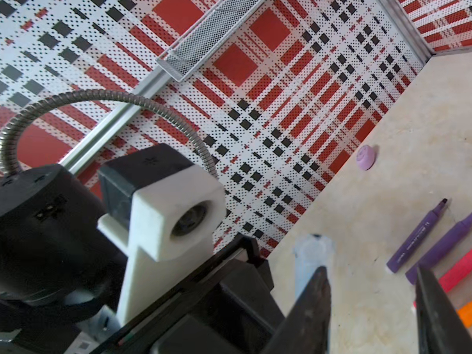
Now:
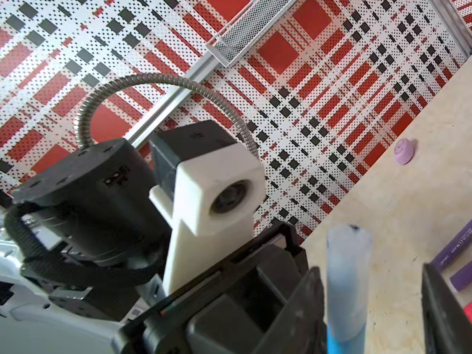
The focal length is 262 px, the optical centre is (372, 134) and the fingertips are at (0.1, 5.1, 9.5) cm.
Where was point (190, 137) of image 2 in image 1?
[143, 163]
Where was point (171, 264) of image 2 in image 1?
[127, 292]
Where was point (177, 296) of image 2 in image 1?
[135, 324]
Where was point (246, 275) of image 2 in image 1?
[209, 293]
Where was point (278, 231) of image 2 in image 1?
[239, 245]
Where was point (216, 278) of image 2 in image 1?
[176, 299]
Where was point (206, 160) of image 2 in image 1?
[163, 185]
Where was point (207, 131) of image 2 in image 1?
[160, 155]
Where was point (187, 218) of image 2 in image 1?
[146, 245]
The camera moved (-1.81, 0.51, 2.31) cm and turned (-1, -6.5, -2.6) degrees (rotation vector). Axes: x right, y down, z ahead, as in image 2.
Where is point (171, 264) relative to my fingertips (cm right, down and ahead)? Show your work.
Match in image 1: (127, 292)
Lens distortion: small
Corrected for the turn = (127, 292) rotated by (1, 6.5, 2.6) degrees = (174, 262)
Disparity in x = 174 - 171 = 3 px, too small to triangulate
Estimated depth ≈ 13.3 cm
Right of the camera ≈ -10.2 cm
Down from the camera ≈ 6.2 cm
From the fingertips = (right, down, depth) - fingertips = (-10.2, 6.2, 13.3) - (0.1, 5.1, 9.5) = (-10.3, 1.1, 3.8) cm
Between the fingers? no
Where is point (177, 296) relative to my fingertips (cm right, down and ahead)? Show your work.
Match in image 1: (135, 324)
Lens distortion: small
Corrected for the turn = (135, 324) rotated by (1, 6.5, 2.6) degrees = (179, 292)
Disparity in y = 292 - 296 = -4 px, too small to triangulate
Estimated depth ≈ 14.0 cm
Right of the camera ≈ -10.4 cm
Down from the camera ≈ 8.1 cm
From the fingertips = (right, down, depth) - fingertips = (-10.4, 8.1, 14.0) - (0.1, 5.1, 9.5) = (-10.5, 3.0, 4.5) cm
Between the fingers? no
